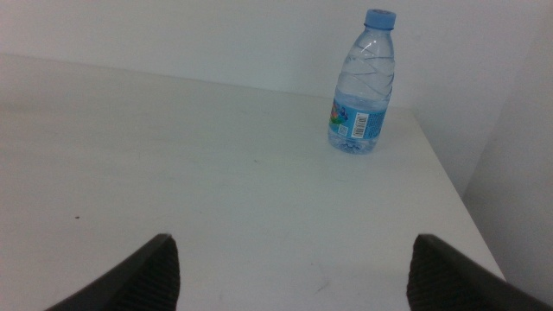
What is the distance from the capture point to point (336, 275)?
0.315 meters

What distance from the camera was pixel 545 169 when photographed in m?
0.522

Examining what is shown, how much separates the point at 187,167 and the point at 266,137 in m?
0.121

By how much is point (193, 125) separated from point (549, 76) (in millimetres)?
484

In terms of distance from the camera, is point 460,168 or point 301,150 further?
point 460,168

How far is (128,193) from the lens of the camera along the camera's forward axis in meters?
0.372

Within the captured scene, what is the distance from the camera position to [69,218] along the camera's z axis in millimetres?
335

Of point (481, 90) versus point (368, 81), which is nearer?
point (368, 81)

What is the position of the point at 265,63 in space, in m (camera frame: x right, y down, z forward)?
(-0.017, -0.143, 0.614)

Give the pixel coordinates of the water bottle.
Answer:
(363, 82)

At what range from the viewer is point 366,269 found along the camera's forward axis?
0.325m

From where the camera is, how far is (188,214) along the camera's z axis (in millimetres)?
357

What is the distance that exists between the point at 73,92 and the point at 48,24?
0.146 meters

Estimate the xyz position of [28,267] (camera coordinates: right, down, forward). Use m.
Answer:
(-0.182, 0.083, 0.288)

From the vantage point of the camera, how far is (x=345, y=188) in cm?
42.5

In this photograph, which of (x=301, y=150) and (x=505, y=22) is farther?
(x=505, y=22)

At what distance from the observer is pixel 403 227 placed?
0.380 m

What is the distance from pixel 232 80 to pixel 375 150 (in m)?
0.262
